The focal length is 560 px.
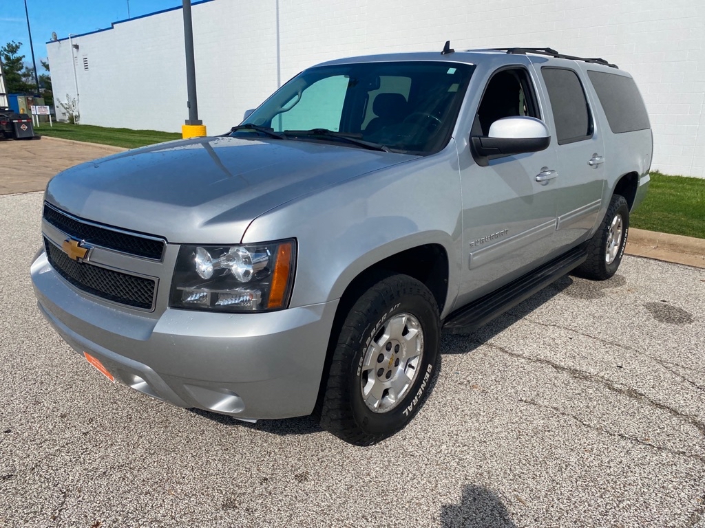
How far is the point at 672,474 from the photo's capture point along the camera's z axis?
2.65 meters

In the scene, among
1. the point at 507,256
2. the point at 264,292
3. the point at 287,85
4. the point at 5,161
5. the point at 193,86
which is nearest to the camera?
the point at 264,292

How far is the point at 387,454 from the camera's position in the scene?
2.76 m

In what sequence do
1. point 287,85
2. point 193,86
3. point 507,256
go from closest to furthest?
point 507,256
point 287,85
point 193,86

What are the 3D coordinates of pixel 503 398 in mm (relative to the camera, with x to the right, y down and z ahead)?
(889, 792, 3293)

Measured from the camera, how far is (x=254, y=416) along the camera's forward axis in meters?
2.39

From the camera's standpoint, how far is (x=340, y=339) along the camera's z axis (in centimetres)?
243

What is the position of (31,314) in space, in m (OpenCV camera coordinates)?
(-2.51, 0.40, 4.37)

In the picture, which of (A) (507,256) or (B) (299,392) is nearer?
(B) (299,392)

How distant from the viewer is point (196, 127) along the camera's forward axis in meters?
9.91

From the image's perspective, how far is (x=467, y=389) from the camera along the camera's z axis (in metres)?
3.38

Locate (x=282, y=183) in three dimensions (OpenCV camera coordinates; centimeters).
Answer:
(-31, -36, 247)

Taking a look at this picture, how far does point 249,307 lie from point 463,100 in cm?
185

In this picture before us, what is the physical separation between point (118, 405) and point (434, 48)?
13688 millimetres

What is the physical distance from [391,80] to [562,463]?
2.51 m

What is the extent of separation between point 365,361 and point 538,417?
1154 millimetres

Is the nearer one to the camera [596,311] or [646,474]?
[646,474]

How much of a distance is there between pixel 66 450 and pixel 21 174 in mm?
11706

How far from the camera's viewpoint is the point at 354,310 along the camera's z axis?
2.48m

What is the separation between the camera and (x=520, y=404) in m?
3.23

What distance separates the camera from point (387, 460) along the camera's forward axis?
271 cm

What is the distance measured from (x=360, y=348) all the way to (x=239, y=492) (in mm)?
833

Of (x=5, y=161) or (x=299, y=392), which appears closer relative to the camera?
(x=299, y=392)
